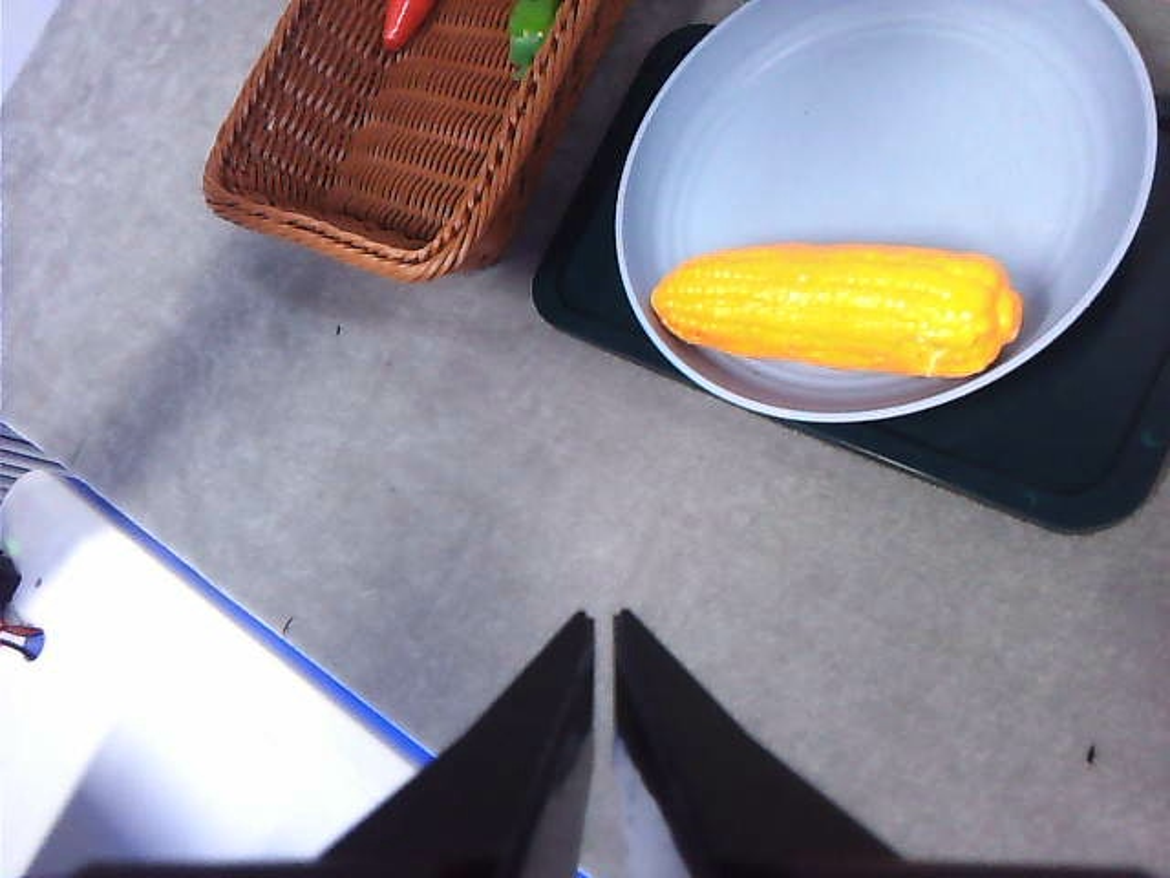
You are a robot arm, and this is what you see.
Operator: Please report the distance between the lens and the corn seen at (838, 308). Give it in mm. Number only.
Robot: 289
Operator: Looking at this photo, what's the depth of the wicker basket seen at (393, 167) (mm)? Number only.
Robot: 450
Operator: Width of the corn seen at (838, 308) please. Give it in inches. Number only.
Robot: 1.8
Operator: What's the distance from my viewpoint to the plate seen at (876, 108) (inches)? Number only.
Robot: 13.5
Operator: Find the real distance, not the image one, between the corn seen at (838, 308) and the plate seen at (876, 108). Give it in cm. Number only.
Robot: 11.1
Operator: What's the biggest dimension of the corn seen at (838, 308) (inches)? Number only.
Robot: 5.3
